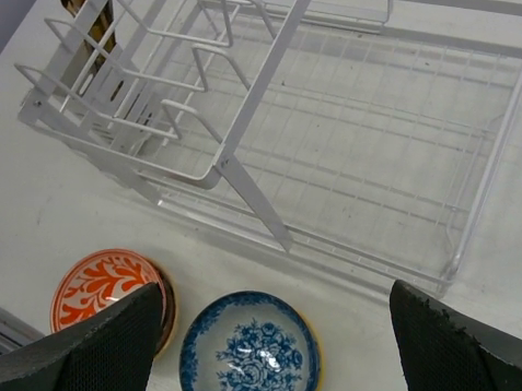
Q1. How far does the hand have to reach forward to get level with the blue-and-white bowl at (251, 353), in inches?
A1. Close to 3.4 inches.

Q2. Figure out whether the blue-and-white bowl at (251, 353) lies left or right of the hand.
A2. Looks like left.

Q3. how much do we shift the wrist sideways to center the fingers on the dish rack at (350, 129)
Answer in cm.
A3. Close to 8.2 centimetres right.

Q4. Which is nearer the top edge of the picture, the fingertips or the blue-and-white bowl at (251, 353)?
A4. The fingertips are nearer the top of the picture than the blue-and-white bowl at (251, 353).

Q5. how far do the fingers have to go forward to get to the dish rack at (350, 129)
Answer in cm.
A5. That'd be 32.4 centimetres.

